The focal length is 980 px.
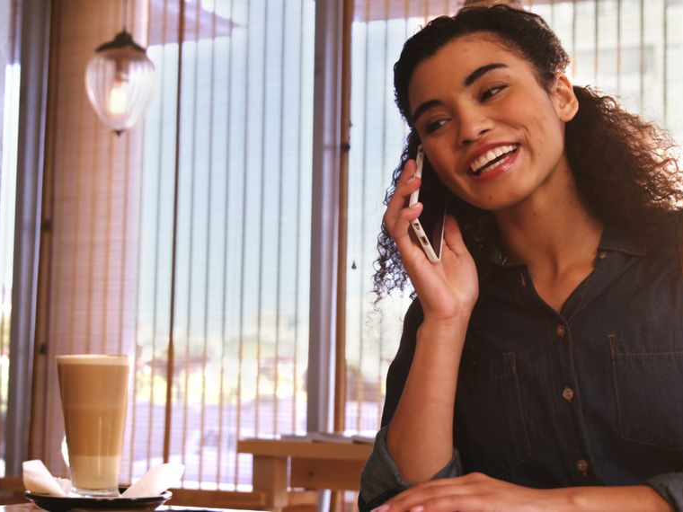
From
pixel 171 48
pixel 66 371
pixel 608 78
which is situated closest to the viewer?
pixel 66 371

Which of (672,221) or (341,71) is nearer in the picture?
(672,221)

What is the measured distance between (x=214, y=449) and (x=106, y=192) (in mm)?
1569

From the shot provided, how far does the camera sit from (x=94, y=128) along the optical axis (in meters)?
5.59

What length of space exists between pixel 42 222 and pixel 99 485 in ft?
15.5

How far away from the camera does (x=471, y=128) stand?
4.69 feet

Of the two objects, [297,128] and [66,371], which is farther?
[297,128]

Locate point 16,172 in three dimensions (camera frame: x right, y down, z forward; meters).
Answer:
(-1.88, -0.49, 5.72)

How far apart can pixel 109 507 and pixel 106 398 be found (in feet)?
0.56

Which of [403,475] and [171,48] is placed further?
[171,48]

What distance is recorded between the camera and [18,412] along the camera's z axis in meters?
5.65

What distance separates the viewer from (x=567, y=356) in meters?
1.41

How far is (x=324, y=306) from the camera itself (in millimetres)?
4843

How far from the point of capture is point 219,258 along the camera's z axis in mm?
5116

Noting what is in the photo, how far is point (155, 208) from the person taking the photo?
5327 millimetres

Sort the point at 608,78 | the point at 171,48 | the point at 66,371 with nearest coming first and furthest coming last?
the point at 66,371, the point at 608,78, the point at 171,48

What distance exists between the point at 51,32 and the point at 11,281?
4.82ft

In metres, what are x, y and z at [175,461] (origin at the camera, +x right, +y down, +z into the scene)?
(-0.87, 1.07, 5.14)

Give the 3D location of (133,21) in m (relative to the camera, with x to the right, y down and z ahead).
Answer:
(-1.16, -1.31, 5.50)

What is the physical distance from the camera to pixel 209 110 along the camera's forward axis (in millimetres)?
5196

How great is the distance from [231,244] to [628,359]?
385cm

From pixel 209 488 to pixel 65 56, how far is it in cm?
263

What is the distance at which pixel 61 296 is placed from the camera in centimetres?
562
